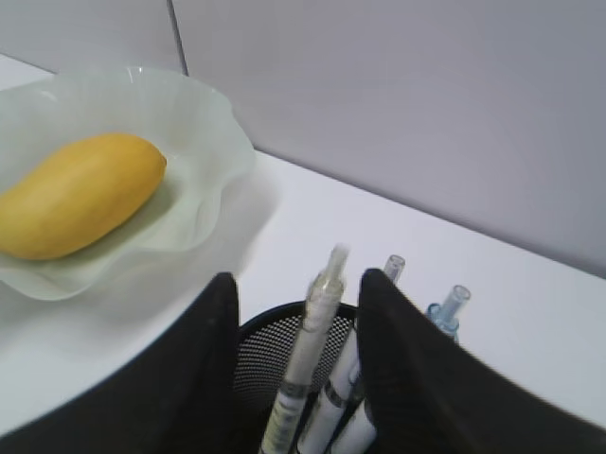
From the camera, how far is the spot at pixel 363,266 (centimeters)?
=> 30.2
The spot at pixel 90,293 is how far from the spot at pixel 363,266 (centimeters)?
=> 17.3
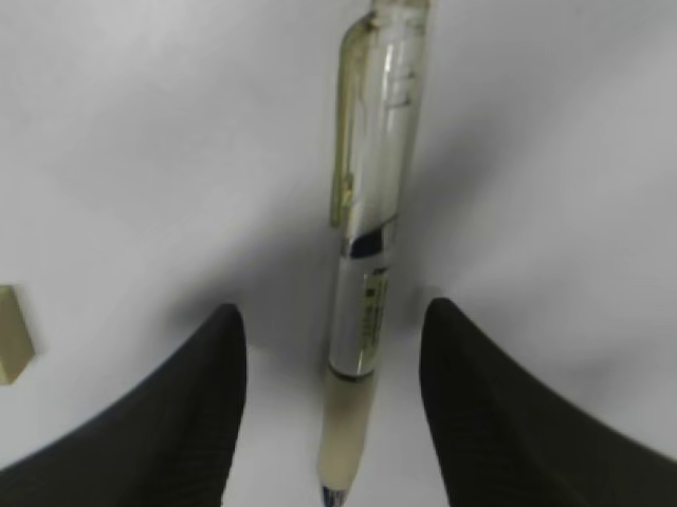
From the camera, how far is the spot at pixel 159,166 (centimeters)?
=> 11.2
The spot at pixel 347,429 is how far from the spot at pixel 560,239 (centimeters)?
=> 7.0
